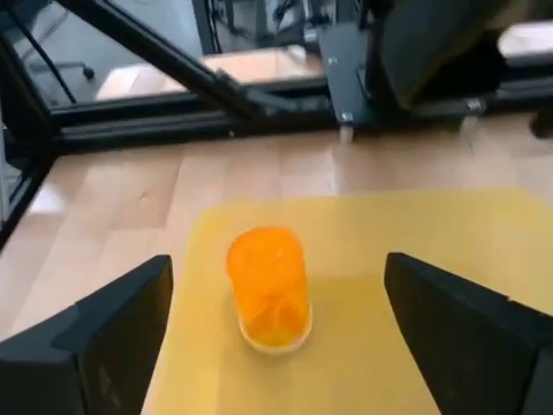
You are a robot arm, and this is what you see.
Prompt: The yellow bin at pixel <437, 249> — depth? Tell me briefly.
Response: The yellow bin at pixel <437, 249> lies at roughly 25.9 cm from the camera.

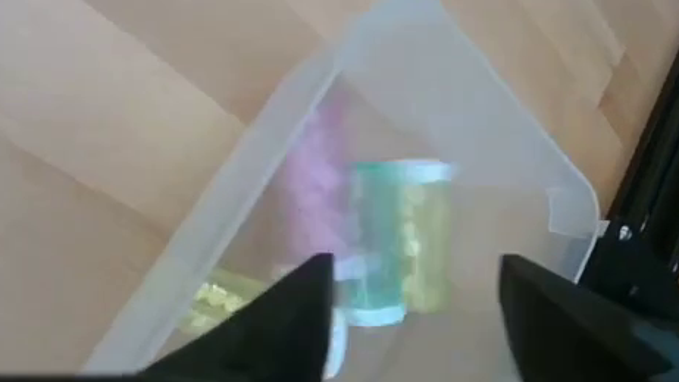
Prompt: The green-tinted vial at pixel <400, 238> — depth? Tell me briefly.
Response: The green-tinted vial at pixel <400, 238> lies at roughly 20.9 cm from the camera.

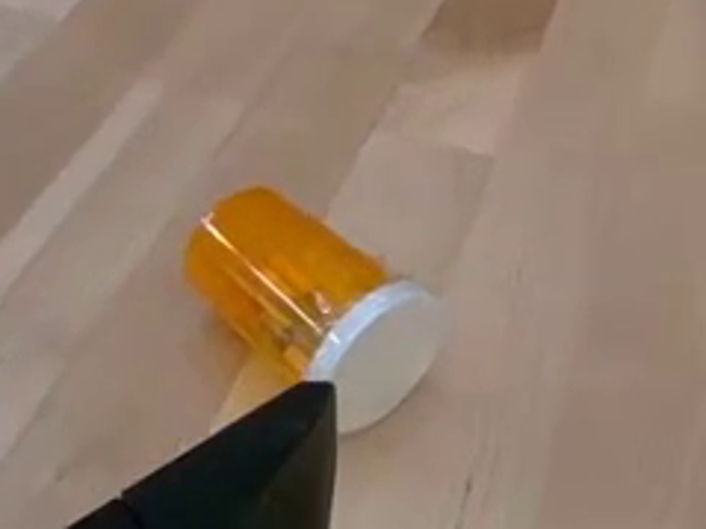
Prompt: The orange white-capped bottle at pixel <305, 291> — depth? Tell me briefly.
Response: The orange white-capped bottle at pixel <305, 291> lies at roughly 26.7 cm from the camera.

